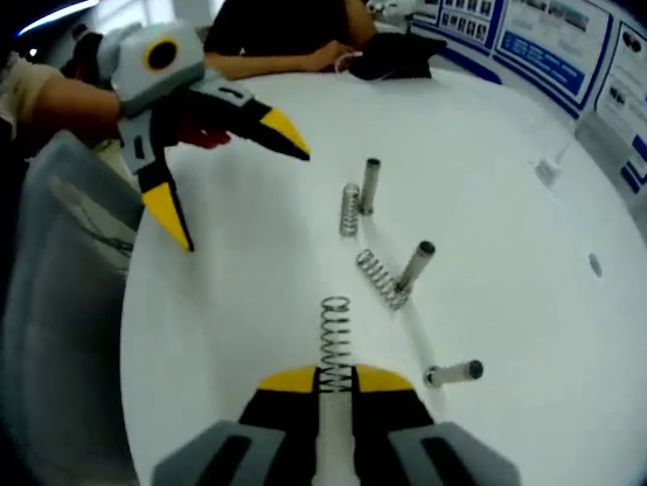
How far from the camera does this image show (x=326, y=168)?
0.862ft

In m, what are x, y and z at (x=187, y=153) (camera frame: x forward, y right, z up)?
(0.293, -0.192, 0.126)

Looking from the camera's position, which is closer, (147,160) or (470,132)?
(147,160)

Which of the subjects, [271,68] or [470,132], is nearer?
[470,132]

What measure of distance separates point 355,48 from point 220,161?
0.447 meters

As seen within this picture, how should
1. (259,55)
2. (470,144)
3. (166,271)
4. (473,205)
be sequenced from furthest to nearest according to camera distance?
(259,55) → (470,144) → (473,205) → (166,271)

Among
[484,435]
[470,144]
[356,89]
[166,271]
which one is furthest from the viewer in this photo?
[356,89]

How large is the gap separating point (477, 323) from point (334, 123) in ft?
0.995

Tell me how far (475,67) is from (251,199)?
10.149ft

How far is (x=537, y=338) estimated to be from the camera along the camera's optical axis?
5.96 inches

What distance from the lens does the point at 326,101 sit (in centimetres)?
36.7

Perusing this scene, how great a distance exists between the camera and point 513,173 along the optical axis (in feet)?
0.916

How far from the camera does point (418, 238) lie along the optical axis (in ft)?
0.696

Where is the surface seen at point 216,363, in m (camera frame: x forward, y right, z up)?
(0.153, -0.080, -0.087)

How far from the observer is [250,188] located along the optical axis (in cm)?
24.7

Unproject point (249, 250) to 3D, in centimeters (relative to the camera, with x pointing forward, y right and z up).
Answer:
(20.5, -6.4, -0.6)

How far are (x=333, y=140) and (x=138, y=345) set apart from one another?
1.019ft

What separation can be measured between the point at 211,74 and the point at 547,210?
43.5 centimetres

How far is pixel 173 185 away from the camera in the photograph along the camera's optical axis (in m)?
0.141

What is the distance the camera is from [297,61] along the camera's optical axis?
1.466ft

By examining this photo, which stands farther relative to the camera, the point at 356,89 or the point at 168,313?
the point at 356,89

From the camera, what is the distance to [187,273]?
7.60 inches

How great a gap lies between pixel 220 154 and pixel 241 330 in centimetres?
22.5
